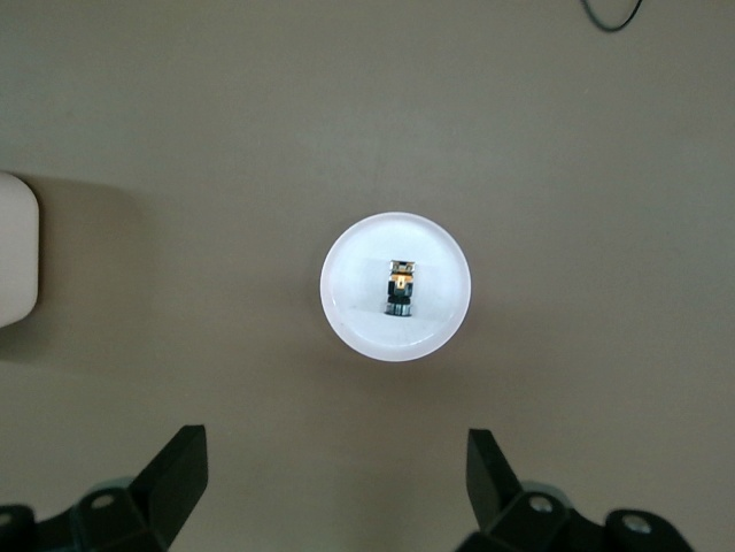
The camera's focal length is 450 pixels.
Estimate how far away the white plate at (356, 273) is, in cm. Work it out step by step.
Actual span ≈ 18.4 cm
Edges: (320, 286), (470, 286)
Apparent span = 470 − 320 = 150 px
Depth = focal length × actual span ÷ apparent span = 450 × 18.4 ÷ 150 = 55.2 cm
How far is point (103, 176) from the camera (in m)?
0.575
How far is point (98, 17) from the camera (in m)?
0.552
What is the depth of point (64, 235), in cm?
58.8
